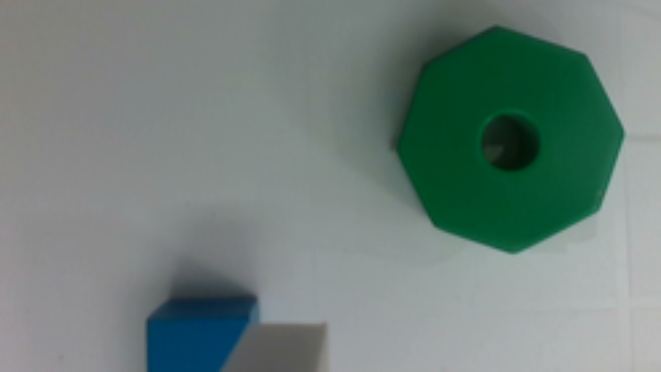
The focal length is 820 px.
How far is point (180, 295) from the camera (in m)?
0.259
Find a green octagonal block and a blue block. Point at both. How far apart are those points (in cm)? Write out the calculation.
Green octagonal block: pixel (509, 143), depth: about 24.7 cm
Blue block: pixel (194, 333), depth: about 23.2 cm
Offset in the image plane: about 10.6 cm
Depth offset = 24.7 - 23.2 = 1.5 cm
Distance = sqrt(offset in the image plane^2 + depth offset^2) = sqrt(10.6^2 + 1.5^2) = 10.7 cm
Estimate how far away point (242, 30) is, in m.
0.258
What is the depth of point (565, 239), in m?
0.259
